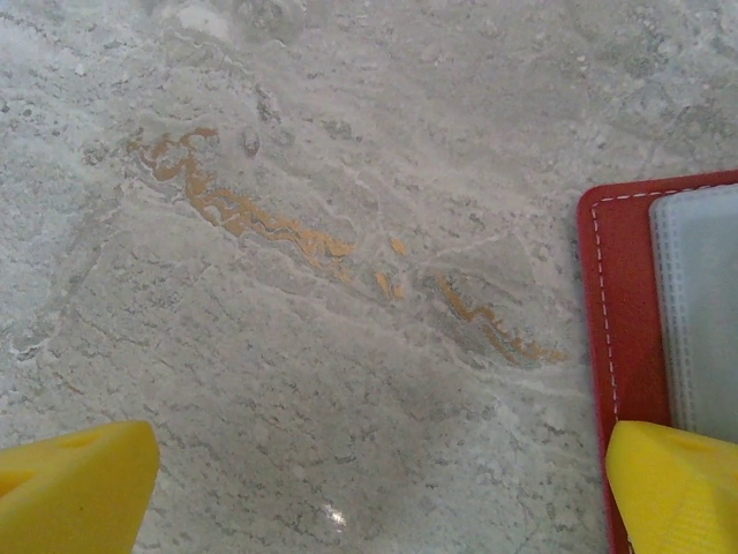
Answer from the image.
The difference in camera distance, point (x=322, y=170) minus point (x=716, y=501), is 5 cm.
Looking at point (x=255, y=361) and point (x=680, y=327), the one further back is point (x=255, y=361).
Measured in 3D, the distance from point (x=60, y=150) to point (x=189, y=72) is 5 cm.
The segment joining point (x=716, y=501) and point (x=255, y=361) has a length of 9 cm.
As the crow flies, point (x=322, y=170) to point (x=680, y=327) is 9 cm.
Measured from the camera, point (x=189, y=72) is 12 cm away.
